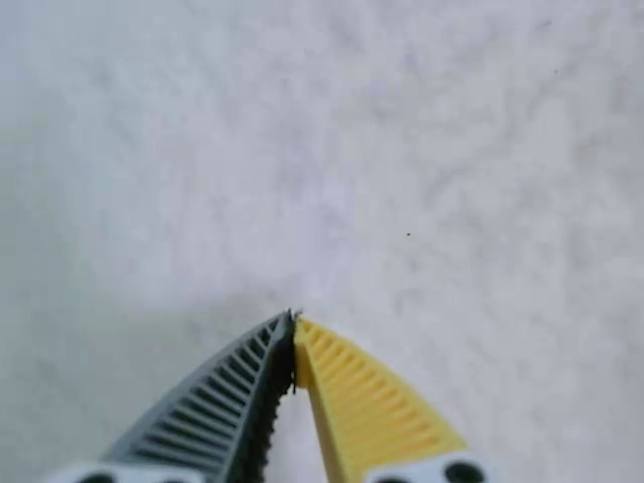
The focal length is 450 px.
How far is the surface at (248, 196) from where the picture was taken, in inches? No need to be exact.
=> Somewhere near 6 inches.
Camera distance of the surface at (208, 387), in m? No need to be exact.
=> It's about 0.10 meters away.
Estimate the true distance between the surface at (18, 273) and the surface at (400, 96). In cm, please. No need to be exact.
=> Looks like 14 centimeters.
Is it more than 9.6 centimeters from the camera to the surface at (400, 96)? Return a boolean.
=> True
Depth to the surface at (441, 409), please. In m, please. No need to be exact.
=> Somewhere near 0.14 meters.
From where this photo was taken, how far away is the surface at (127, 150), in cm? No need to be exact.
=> 16 centimeters from the camera.
